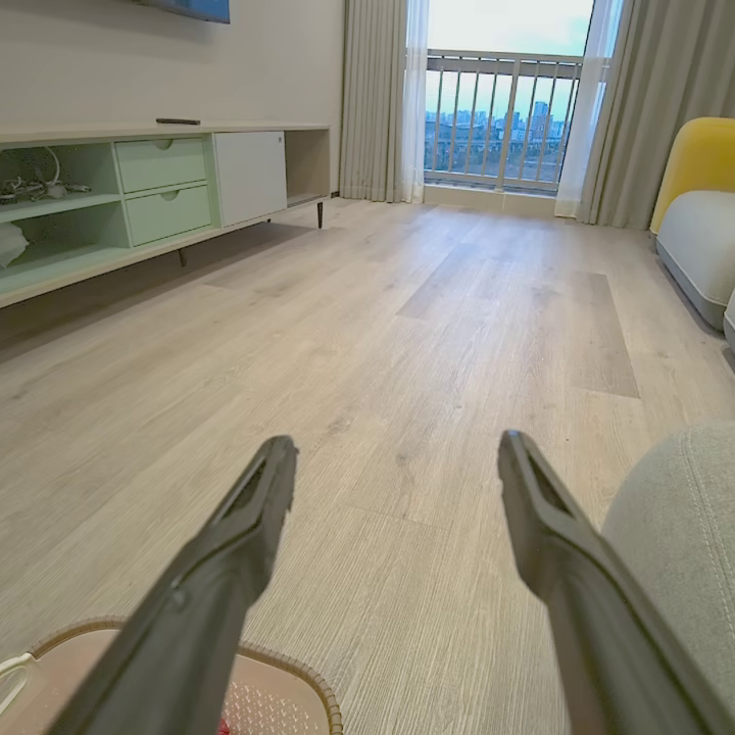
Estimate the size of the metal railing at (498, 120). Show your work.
Actual span ~ 101.4 cm
Edges: (425, 117), (568, 124)
Span in pixels = sqrt((568 - 425)**2 + (124 - 117)**2) = 143 px
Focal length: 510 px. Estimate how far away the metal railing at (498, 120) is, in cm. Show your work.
Distance = focal length * actual span / span in pixels = 510 * 101.4 / 143 = 361.6 cm
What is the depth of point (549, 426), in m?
1.105
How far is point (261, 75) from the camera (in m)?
2.570
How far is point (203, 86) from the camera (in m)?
2.167
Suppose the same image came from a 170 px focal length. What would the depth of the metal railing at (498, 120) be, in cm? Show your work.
Distance = focal length * actual span / span in pixels = 170 * 101.4 / 143 = 120.5 cm
